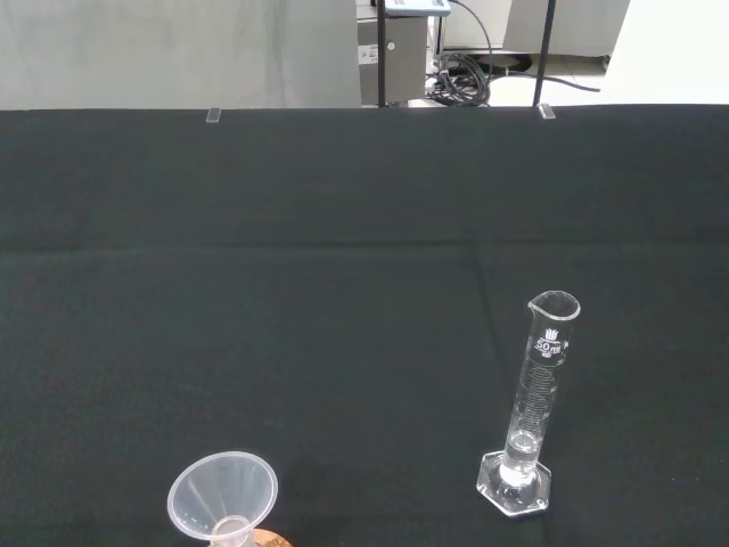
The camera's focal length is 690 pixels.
Which has the lower depth value, pixel [681, 253] or the funnel? It may not be in the frame, in which case answer n/a.
funnel
Find a cylinder and give the pixel. It may not be in the frame, in which case answer n/a.
[533, 406]
